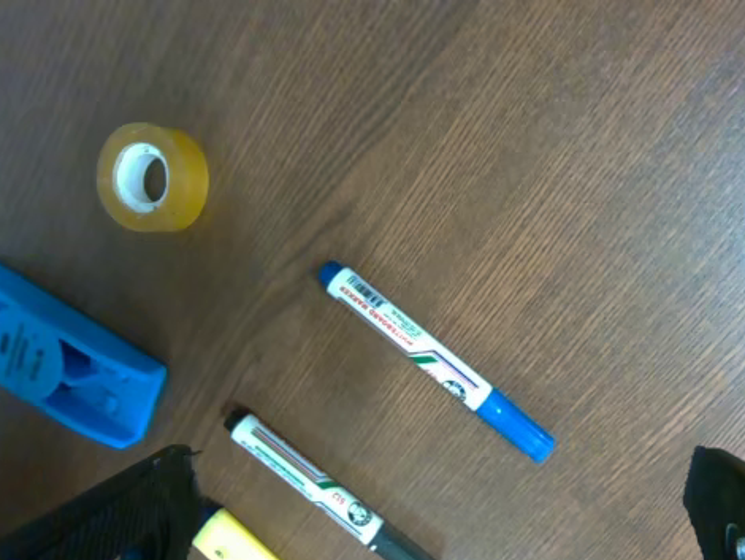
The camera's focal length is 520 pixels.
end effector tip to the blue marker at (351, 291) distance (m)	0.165
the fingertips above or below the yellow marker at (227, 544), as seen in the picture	above
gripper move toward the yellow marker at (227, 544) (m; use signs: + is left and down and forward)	[0.124, 0.181, 0.127]
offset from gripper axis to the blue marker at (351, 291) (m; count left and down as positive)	[0.048, 0.036]
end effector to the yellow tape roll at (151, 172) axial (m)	0.210
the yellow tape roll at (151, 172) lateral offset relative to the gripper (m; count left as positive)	0.165
